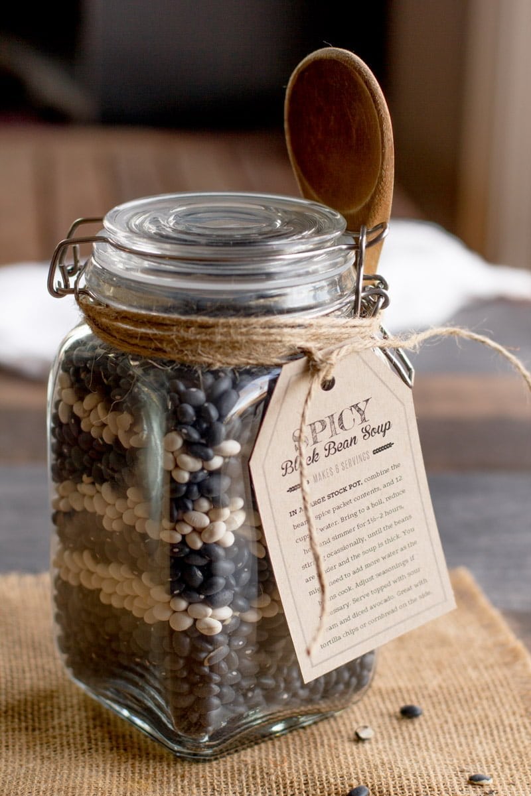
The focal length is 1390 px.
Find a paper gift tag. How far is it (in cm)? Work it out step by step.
Pixel: (350, 511)
Edges: (338, 363), (364, 652)
Size in the image = √((364 - 338)² + (652 - 363)²) = 290 px
True size ≈ 11.4 cm
Depth = focal length · true size / size in the image = 1390 · 11.4 / 290 = 54.6 cm
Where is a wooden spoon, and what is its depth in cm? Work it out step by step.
Pixel: (342, 139)
Edges: (319, 50), (374, 271)
Size in the image = √((374 - 319)² + (271 - 50)²) = 228 px
True size ≈ 9.3 cm
Depth = focal length · true size / size in the image = 1390 · 9.3 / 228 = 56.7 cm
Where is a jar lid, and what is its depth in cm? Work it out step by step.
Pixel: (223, 226)
Edges: (103, 226), (344, 226)
Size in the image = 344 - 103 = 241 px
True size ≈ 9.5 cm
Depth = focal length · true size / size in the image = 1390 · 9.5 / 241 = 54.8 cm
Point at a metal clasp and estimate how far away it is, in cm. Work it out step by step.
Pixel: (376, 298)
Edges: (360, 228), (410, 387)
Size in the image = √((410 - 360)² + (387 - 228)²) = 167 px
True size ≈ 6.6 cm
Depth = focal length · true size / size in the image = 1390 · 6.6 / 167 = 54.9 cm
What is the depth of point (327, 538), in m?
0.536
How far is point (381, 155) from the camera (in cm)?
54.7
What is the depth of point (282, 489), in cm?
52.1
